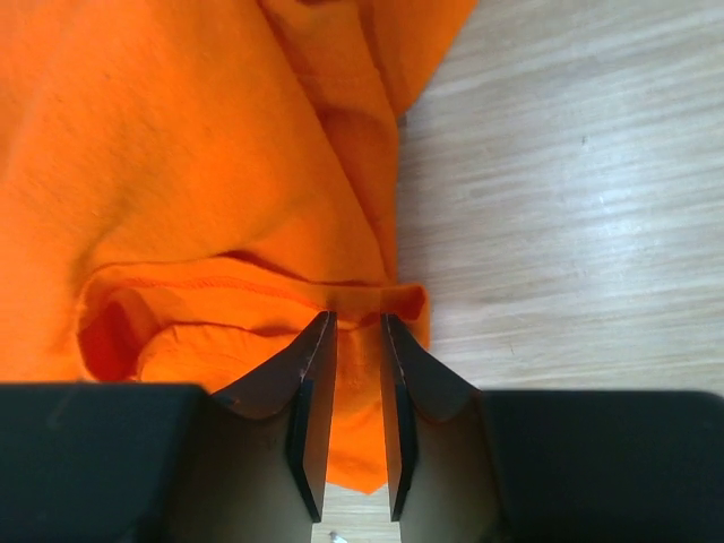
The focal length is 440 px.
**The spot at pixel column 522, row 52 and the spot at pixel column 235, row 145: which of them is farther from the lens? Answer in a sentence.**
Looking at the spot at pixel column 522, row 52 and the spot at pixel column 235, row 145, the one further back is the spot at pixel column 522, row 52.

**Is the spot at pixel column 410, row 446 further away from the camera than the spot at pixel column 597, row 183?**
nope

**Does the spot at pixel column 382, row 348 lie beyond 280 mm of the camera?**
nope

**Judging from the image, how far is the spot at pixel column 410, row 446 from the spot at pixel column 597, row 183 (millimetres)? Answer in a sentence.**
The real-world distance between the spot at pixel column 410, row 446 and the spot at pixel column 597, row 183 is approximately 113 mm.

**Along the viewing direction, how far away is the spot at pixel column 265, row 269 (millimetres)? Answer in a sentence.**
The z-distance from the camera to the spot at pixel column 265, row 269 is 144 mm.

